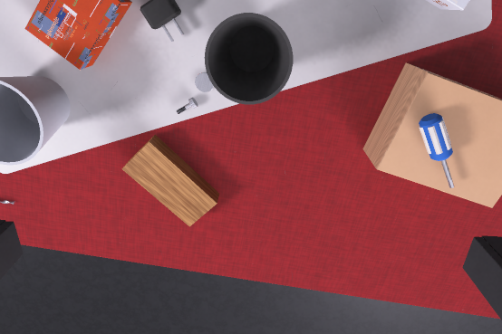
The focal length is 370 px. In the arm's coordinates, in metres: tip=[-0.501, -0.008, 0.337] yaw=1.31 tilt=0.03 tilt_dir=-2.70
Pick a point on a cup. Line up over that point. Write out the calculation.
Cup: pixel (248, 58)
Spot straight below the gripper: (260, 49)
Gap right in the image ≈ -0.012 m
Gap up in the image ≈ -0.009 m
Image right, in the arm's axes = (cos(yaw), sin(yaw)) = (cos(1.31), sin(1.31)) = (0.258, 0.966)
Image up, in the arm's axes = (-sin(yaw), cos(yaw)) = (-0.966, 0.258)
Move = gap right × image right + gap up × image up = -0.012 × (0.258, 0.966) + (-0.009) × (-0.966, 0.258) = (0.006, -0.014) m
Goal = tip + move = (-0.501, -0.008) + (0.006, -0.014) = (-0.495, -0.022) m
Length of the move = √(0.006² + (-0.014)²) = 0.015 m
Already lined up (within 0.02 m)? 0.015 < 0.02, so yes
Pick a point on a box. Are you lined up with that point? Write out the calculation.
Box: pixel (78, 14)
Spot straight below the gripper: (260, 49)
Gap right in the image ≈ -0.175 m
Gap up in the image ≈ 0.027 m
Image right, in the arm's axes = (cos(yaw), sin(yaw)) = (cos(1.31), sin(1.31)) = (0.258, 0.966)
Image up, in the arm's axes = (-sin(yaw), cos(yaw)) = (-0.966, 0.258)
Move = gap right × image right + gap up × image up = -0.175 × (0.258, 0.966) + 0.027 × (-0.966, 0.258) = (-0.071, -0.162) m
Goal = tip + move = (-0.501, -0.008) + (-0.071, -0.162) = (-0.572, -0.170) m
Length of the move = √((-0.071)² + (-0.162)²) = 0.177 m
Lined up (within 0.02 m)? 0.177 ≥ 0.02, so no
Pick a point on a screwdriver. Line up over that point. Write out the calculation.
Screwdriver: pixel (437, 141)
Spot straight below the gripper: (260, 49)
Gap right in the image ≈ 0.170 m
Gap up in the image ≈ -0.066 m
Image right, in the arm's axes = (cos(yaw), sin(yaw)) = (cos(1.31), sin(1.31)) = (0.258, 0.966)
Image up, in the arm's axes = (-sin(yaw), cos(yaw)) = (-0.966, 0.258)
Move = gap right × image right + gap up × image up = 0.170 × (0.258, 0.966) + (-0.066) × (-0.966, 0.258) = (0.108, 0.147) m
Goal = tip + move = (-0.501, -0.008) + (0.108, 0.147) = (-0.393, 0.139) m
Length of the move = √(0.108² + 0.147²) = 0.182 m
Already lined up (within 0.02 m)? 0.182 ≥ 0.02, so no
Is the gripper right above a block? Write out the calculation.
Block: pixel (171, 181)
Spot straight below the gripper: (260, 49)
Gap right in the image ≈ -0.097 m
Gap up in the image ≈ -0.150 m
Image right, in the arm's axes = (cos(yaw), sin(yaw)) = (cos(1.31), sin(1.31)) = (0.258, 0.966)
Image up, in the arm's axes = (-sin(yaw), cos(yaw)) = (-0.966, 0.258)
Move = gap right × image right + gap up × image up = -0.097 × (0.258, 0.966) + (-0.150) × (-0.966, 0.258) = (0.120, -0.132) m
Goal = tip + move = (-0.501, -0.008) + (0.120, -0.132) = (-0.381, -0.140) m
Length of the move = √(0.120² + (-0.132)²) = 0.178 m
Lined up (within 0.02 m)? 0.178 ≥ 0.02, so no
